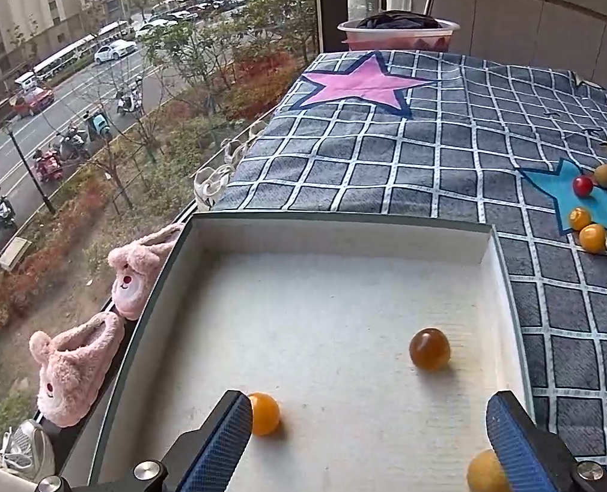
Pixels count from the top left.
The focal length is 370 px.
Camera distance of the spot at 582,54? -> 111.2 centimeters
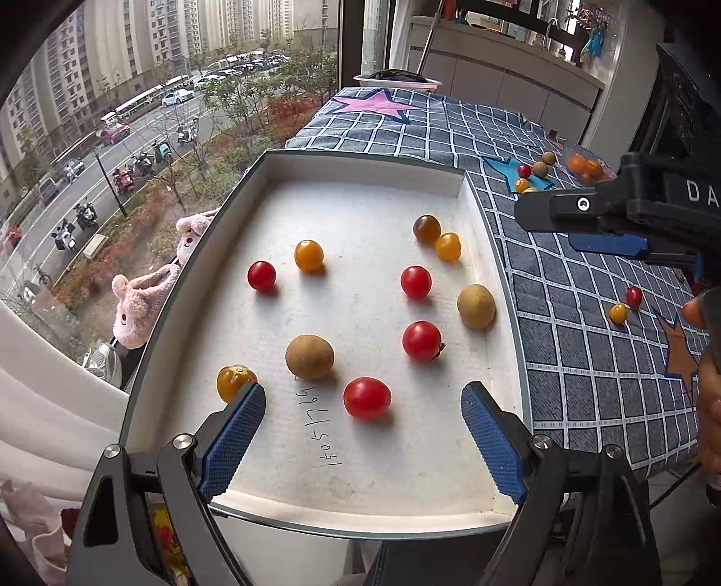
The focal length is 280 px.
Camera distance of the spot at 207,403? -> 14.0 centimeters
